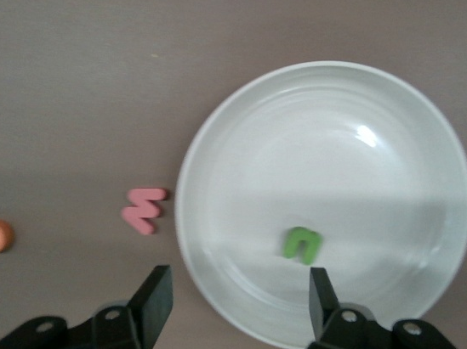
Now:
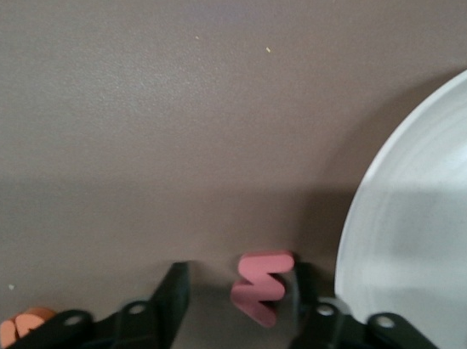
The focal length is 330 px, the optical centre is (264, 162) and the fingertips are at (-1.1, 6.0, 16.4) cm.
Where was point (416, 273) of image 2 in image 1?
[239, 205]
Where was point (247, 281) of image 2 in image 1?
[132, 204]
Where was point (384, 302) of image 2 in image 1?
[218, 223]
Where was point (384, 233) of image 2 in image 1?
[216, 180]
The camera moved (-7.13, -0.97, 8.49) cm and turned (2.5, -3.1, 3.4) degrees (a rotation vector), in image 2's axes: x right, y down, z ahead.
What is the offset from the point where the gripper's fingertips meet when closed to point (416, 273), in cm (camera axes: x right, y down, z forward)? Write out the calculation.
In image 1: (239, 205)
Lens distortion: small
Without the rotation = (239, 205) rotated by (-2.5, 3.1, -3.4) degrees = (260, 220)
Parallax in x = 260 - 416 = -156 px
Pixels from centre = 260 - 264 = -4 px
Depth = (focal length * move right - pixels from centre * move ahead) / parallax = (330 * (-7.13) - (-4) * 8.49) / (-156) = (-2352.9 - (-33.96)) / (-156) = -2318.94 / (-156) = 14.9 cm
Right of the camera = (x - centre x) * depth / focal length = (416 - 264) * 14.9 / 330 = 6.9 cm
Down from the camera = (y - centre y) * depth / focal length = (273 - 162) * 14.9 / 330 = 5.0 cm
Offset = (right, down, depth) - fingertips = (6.9, 5.0, 14.9) - (-1.1, 6.0, 16.4) = (8.0, -1.0, -1.5) cm
If I closed now, would that point be between the fingertips? no
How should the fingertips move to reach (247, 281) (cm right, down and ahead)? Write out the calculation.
In image 1: (132, 204)
Lens distortion: small
Without the rotation = (132, 204) rotated by (-2.5, 3.1, -3.4) degrees = (155, 225)
Parallax in x = 155 - 247 = -92 px
Pixels from centre = 155 - 264 = -109 px
Depth = (focal length * move right - pixels from centre * move ahead) / parallax = (330 * (-7.13) - (-109) * 8.49) / (-92) = (-2352.9 - (-925.41)) / (-92) = -1427.49 / (-92) = 15.5 cm
Right of the camera = (x - centre x) * depth / focal length = (247 - 264) * 15.5 / 330 = -0.8 cm
Down from the camera = (y - centre y) * depth / focal length = (281 - 162) * 15.5 / 330 = 5.6 cm
Offset = (right, down, depth) - fingertips = (-0.8, 5.6, 15.5) - (-1.1, 6.0, 16.4) = (0.3, -0.4, -0.9) cm
If I closed now, would that point be between the fingertips? yes
